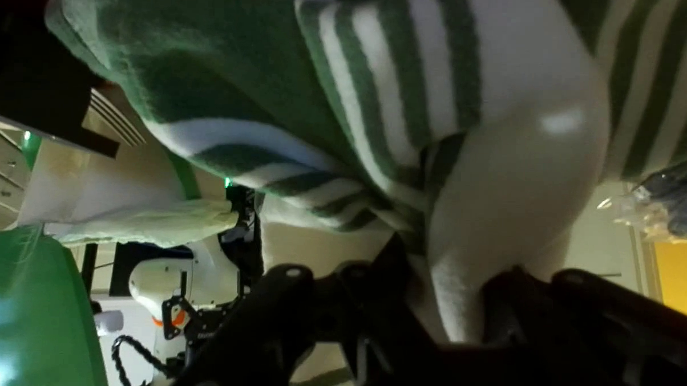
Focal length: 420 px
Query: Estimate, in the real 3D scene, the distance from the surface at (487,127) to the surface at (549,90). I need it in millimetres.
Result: 17 millimetres
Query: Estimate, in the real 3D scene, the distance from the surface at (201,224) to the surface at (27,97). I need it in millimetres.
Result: 271 millimetres
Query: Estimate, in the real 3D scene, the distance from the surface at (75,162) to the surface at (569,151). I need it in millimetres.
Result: 447 millimetres
